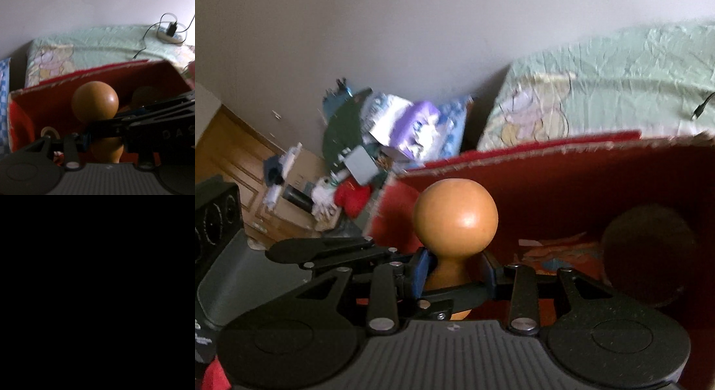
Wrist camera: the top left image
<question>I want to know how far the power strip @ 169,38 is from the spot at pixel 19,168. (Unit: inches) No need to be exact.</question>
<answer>approximately 28 in</answer>
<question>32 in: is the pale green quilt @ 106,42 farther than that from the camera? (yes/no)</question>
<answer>no</answer>
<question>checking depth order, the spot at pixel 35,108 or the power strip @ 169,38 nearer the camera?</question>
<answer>the spot at pixel 35,108</answer>
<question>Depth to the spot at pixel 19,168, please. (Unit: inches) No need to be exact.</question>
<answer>approximately 2 in</answer>
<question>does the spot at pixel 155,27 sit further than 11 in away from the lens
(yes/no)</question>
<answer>yes</answer>
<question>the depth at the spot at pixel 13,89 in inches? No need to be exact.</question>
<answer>approximately 25 in</answer>
